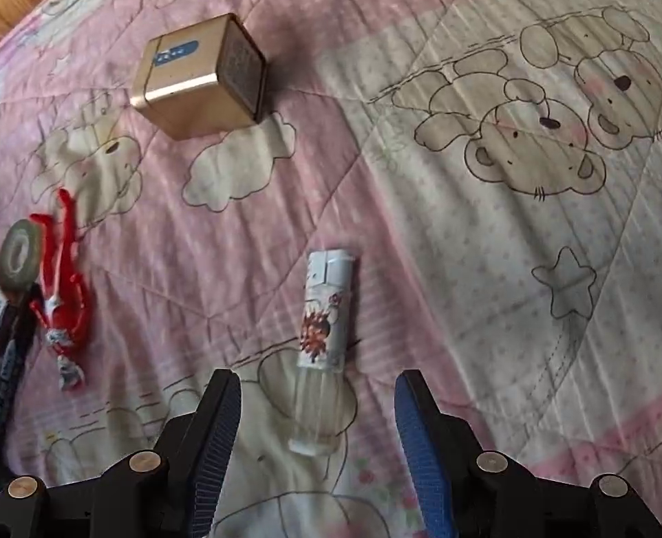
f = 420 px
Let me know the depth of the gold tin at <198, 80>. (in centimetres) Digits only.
17.0

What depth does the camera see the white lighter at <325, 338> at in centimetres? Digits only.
16.1

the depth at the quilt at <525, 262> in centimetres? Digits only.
15.5

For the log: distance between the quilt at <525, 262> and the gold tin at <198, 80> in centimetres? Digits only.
15.9

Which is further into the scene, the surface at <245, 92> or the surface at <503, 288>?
surface at <245, 92>

